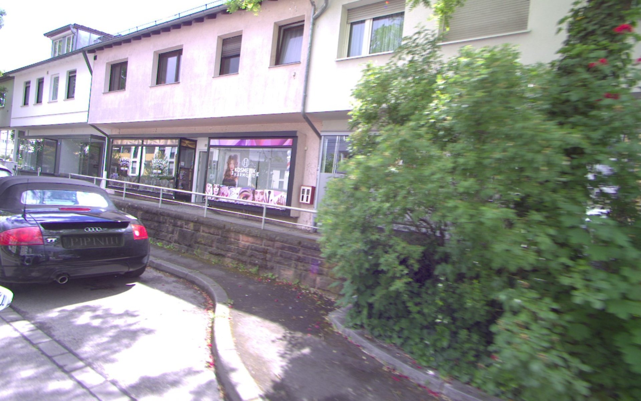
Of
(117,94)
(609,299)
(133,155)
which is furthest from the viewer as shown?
(133,155)

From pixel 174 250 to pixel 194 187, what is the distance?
678cm

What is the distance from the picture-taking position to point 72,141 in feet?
57.5

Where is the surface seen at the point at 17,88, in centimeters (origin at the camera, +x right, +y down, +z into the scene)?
(-1828, -700, 1978)

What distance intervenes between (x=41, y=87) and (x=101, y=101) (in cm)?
799

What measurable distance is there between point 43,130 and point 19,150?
12.1 feet

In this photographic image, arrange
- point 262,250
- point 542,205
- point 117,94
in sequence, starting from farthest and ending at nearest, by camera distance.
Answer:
point 117,94
point 262,250
point 542,205

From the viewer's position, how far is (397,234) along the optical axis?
3.18 m

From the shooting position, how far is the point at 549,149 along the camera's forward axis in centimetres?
188

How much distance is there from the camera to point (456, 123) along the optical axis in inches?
98.9

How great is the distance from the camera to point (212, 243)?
5987mm

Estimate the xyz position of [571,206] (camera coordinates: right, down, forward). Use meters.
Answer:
(1.78, -0.02, 2.35)

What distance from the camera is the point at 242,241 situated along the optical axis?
5.61 metres

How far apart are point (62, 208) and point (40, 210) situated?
0.24m

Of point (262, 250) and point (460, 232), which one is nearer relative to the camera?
point (460, 232)

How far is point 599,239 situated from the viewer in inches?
79.7

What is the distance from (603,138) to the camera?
2.24m

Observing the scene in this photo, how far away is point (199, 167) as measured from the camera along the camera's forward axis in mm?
12837

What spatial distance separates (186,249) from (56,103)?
16.3 metres

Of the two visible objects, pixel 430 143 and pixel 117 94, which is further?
pixel 117 94

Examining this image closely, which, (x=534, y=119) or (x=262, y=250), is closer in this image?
(x=534, y=119)

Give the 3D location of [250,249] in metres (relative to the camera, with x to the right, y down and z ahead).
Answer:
(-1.21, 0.64, 5.53)

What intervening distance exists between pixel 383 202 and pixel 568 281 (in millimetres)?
1411
